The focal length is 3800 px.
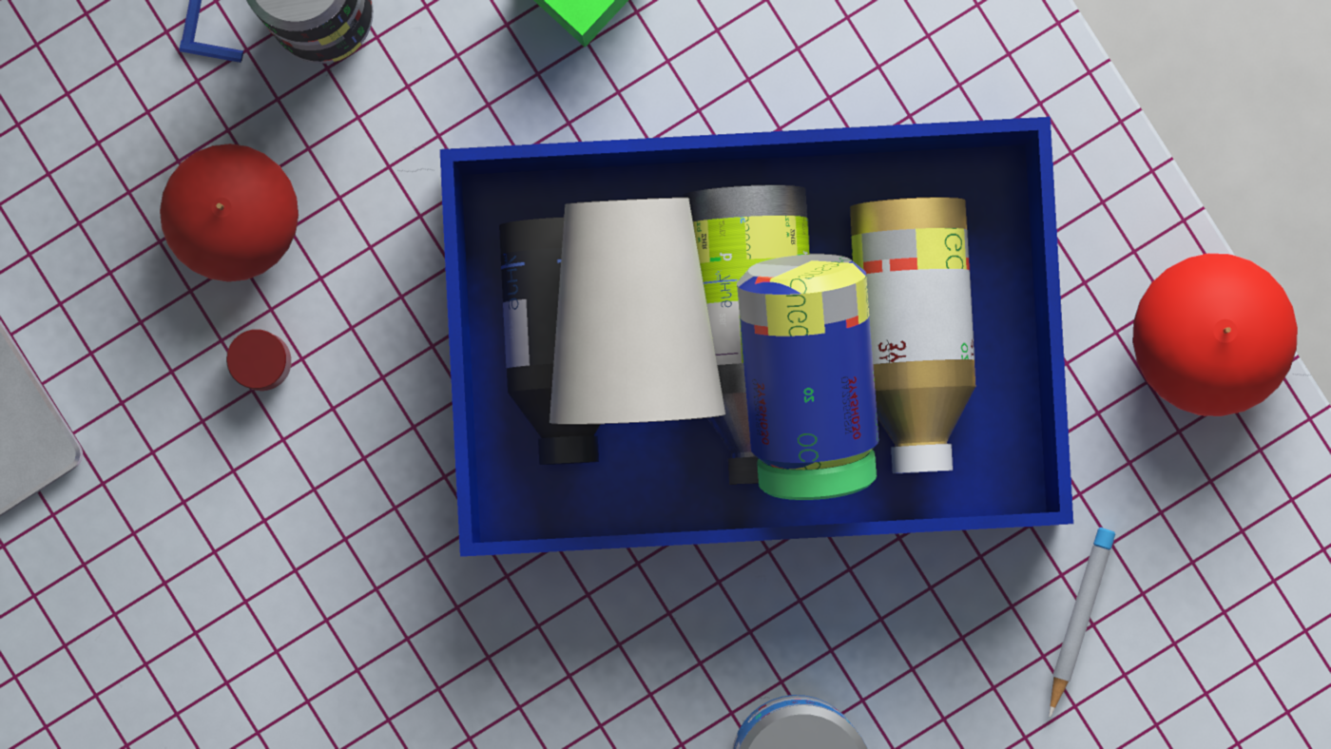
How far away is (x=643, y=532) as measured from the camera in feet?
6.326

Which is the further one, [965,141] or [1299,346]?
[1299,346]

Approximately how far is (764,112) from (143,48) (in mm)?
319

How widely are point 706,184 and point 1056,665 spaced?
0.301m

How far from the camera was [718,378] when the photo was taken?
1.836 metres

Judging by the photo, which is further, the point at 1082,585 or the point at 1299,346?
the point at 1299,346

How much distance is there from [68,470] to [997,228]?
19.18 inches

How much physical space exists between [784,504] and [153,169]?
14.35 inches

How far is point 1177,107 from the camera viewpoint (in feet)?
8.717

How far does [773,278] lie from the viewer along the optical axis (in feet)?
5.928

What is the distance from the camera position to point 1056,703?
1.921 m

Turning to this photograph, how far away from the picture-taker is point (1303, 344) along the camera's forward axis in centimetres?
265.0

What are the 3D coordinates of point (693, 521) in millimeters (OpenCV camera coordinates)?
(14, 75, 1928)

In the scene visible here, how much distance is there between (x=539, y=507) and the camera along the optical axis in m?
1.929

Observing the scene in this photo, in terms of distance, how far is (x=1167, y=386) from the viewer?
1878 millimetres

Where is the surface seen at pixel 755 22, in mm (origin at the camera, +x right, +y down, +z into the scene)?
(46, -180, 1942)

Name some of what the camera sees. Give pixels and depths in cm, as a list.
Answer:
- cylinder [259,359]: 191.0 cm
- cup [632,316]: 180.5 cm
